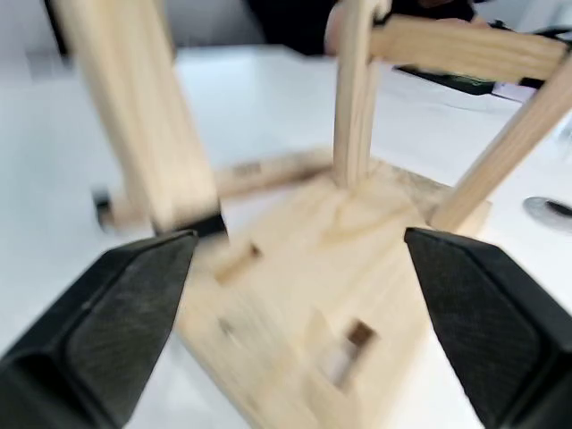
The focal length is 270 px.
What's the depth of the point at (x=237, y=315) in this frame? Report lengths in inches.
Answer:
5.9
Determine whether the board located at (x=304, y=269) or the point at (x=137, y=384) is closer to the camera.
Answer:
point at (x=137, y=384)
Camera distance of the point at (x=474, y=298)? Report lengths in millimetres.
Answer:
64
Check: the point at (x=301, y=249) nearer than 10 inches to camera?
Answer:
Yes.
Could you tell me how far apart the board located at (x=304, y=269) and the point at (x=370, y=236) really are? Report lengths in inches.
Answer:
2.3
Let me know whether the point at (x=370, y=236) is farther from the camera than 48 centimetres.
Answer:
No.
